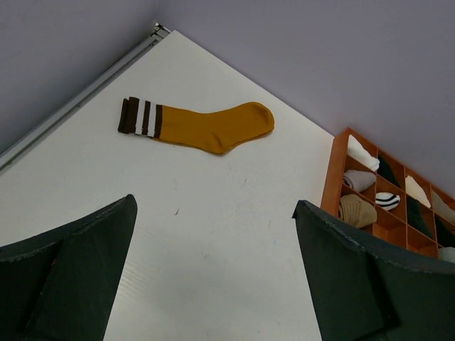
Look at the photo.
Prompt: Moving the striped cuff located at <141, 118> the least distance sideways to touch a side border, which border, right or left, would it touch?
Response: left

Prompt: A point further along the ray from the striped cuff past the sock located at <214, 133> lies on which side of the sock located at <214, 133>, left or right?
Response: right

